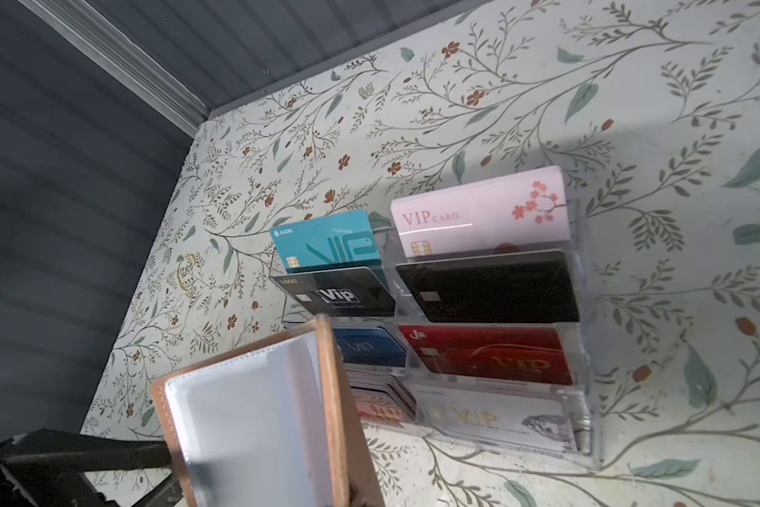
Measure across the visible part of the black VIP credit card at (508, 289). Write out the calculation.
True size ≈ 8.3 cm
Edges: (413, 295), (572, 285)
Size in the image = √((572 - 413)² + (295 - 285)²) = 159 px
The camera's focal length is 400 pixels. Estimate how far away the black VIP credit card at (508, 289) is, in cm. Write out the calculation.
Distance = focal length · true size / size in the image = 400 · 8.3 / 159 = 20.9 cm
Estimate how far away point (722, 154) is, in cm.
23.2
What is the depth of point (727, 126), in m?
0.235
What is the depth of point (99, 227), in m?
0.662
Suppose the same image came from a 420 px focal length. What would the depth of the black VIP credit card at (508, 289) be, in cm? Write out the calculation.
Distance = focal length · true size / size in the image = 420 · 8.3 / 159 = 21.9 cm
